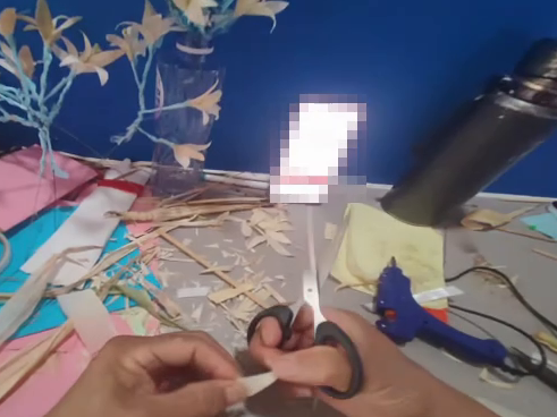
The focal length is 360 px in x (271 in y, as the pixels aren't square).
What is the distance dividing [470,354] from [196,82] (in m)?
0.41

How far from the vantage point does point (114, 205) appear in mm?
377

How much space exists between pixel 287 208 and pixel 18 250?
311 millimetres

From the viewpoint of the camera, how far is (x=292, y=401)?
10.90 inches

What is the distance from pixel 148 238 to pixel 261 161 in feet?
0.63

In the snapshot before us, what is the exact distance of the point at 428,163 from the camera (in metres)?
0.46

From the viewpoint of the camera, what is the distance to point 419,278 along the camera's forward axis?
42.8 cm

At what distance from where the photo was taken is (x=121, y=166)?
1.421 ft

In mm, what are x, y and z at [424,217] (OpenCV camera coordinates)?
(184, 17, 515)

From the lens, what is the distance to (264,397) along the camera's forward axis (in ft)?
0.90

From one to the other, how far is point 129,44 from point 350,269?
369 millimetres

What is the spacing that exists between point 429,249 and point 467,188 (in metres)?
0.10

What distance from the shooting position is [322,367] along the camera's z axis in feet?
0.65

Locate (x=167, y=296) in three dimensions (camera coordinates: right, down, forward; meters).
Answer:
(-0.101, 0.106, 0.309)

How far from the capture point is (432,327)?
1.178ft

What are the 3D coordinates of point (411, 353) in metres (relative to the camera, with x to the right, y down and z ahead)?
(0.120, 0.179, 0.354)

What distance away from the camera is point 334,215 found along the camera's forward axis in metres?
0.48
